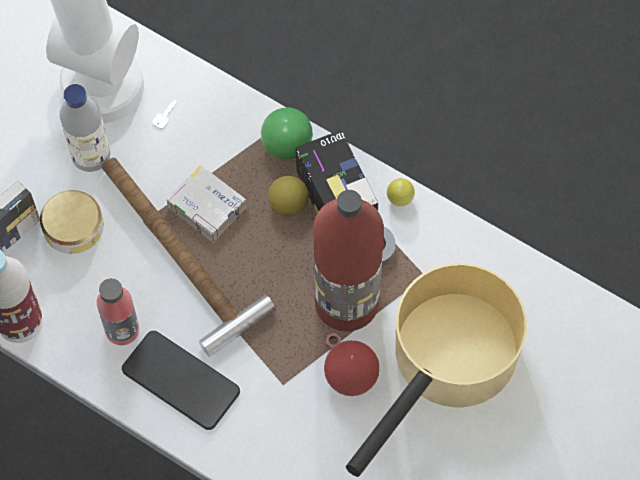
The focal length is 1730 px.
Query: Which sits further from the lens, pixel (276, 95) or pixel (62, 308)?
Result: Farther: pixel (276, 95)
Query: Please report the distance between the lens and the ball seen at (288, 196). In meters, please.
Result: 2.36 meters from the camera.
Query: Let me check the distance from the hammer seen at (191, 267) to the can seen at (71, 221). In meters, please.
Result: It's about 0.18 meters.
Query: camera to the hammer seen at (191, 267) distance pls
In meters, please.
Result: Around 2.35 meters.
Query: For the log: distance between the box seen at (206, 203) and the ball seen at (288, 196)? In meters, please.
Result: I get 0.12 meters.
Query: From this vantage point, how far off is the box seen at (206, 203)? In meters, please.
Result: 2.38 meters from the camera.
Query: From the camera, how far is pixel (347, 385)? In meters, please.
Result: Pixel (347, 385) sits about 2.25 meters away.
